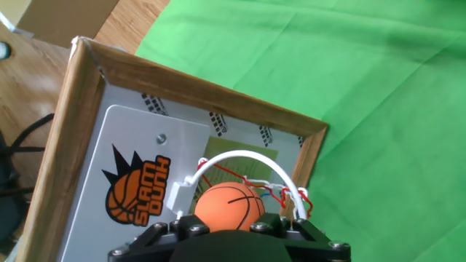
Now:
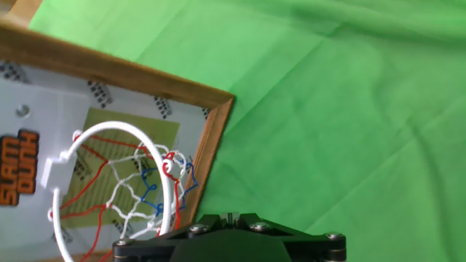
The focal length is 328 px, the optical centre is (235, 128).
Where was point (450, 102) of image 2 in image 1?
out of view
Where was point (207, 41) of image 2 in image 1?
[299, 72]
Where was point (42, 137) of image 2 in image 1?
[172, 163]
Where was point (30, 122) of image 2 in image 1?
[165, 149]
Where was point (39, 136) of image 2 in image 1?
[170, 162]
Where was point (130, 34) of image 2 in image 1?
[224, 68]
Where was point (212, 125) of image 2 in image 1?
[306, 153]
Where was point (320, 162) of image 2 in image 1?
[424, 192]
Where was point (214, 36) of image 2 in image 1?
[306, 67]
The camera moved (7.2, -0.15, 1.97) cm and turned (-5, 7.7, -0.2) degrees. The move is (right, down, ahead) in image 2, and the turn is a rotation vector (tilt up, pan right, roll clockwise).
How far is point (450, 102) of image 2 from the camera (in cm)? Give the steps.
Match in image 1: out of view, so can't triangulate
Depth ≈ 42.4 cm
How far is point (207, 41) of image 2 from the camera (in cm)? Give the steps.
Match in image 1: (299, 72)
Lens distortion: small
Without the rotation = (299, 72) rotated by (5, -7.7, 0.2) degrees = (255, 43)
Parallax in x = 255 - 207 = 48 px
Pixels from centre = 255 - 235 = 20 px
Depth = (focal length * move right - pixels from centre * move ahead) / parallax = (328 * 7.2 - 20 * 1.97) / 48 = (2361.6 - 39.4) / 48 = 2322.2 / 48 = 48.4 cm
